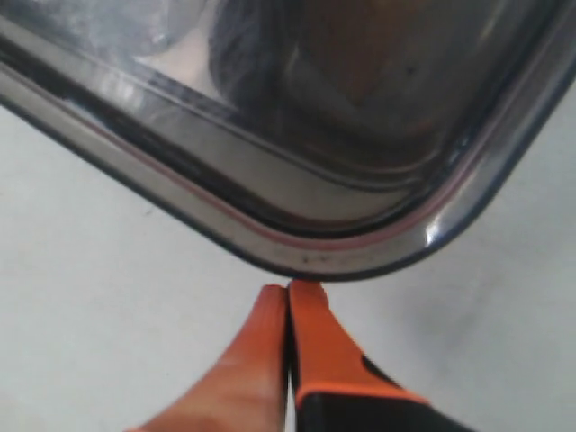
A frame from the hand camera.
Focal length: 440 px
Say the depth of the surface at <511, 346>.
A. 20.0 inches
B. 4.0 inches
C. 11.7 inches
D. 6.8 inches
D. 6.8 inches
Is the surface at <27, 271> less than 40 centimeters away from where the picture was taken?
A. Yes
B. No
A. Yes
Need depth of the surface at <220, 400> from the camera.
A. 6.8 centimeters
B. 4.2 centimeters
A. 6.8 centimeters
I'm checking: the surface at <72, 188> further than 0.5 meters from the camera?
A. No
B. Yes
A. No
